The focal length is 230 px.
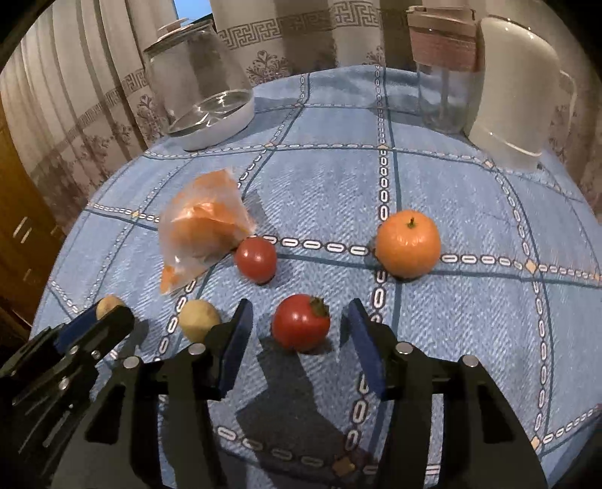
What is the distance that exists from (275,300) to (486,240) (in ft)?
0.514

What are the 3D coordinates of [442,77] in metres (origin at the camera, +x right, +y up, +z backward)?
(0.183, 0.214, -0.190)

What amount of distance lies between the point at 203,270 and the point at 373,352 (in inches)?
5.18

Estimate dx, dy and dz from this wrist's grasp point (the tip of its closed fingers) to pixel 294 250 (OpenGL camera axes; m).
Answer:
(-0.004, 0.034, -0.029)

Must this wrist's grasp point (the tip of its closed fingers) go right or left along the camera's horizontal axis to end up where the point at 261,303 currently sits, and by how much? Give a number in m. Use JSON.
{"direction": "left", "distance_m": 0.024}

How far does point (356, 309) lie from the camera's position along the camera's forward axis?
0.102 metres

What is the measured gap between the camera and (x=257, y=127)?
0.988 ft

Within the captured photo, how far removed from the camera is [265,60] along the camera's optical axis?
1.172 feet

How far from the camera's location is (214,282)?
0.155 m

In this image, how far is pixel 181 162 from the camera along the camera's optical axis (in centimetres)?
28.1

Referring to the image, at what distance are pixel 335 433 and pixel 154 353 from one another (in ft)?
0.413

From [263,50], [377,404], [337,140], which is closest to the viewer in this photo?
[377,404]

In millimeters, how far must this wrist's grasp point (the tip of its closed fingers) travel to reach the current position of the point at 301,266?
31

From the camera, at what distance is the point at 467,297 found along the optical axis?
11.2 centimetres

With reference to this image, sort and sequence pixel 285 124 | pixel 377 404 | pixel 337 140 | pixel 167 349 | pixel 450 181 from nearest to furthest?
pixel 377 404
pixel 167 349
pixel 450 181
pixel 337 140
pixel 285 124

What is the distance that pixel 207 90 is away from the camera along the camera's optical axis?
0.337m

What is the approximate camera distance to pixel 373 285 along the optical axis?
0.132 metres

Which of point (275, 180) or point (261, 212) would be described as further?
point (275, 180)

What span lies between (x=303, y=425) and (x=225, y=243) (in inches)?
4.90

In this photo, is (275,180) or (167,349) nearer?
(167,349)

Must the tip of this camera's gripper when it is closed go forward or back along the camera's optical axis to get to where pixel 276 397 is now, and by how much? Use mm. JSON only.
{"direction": "back", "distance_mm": 26}

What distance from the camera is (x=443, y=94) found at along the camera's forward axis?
0.215 metres

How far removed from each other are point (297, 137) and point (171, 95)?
0.267 m

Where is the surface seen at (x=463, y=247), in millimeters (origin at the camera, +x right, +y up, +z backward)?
(115, -1, -131)

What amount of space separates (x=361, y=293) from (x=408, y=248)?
3.8cm

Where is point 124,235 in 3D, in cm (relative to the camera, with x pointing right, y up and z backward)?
(-19.0, 1.2, -20.1)
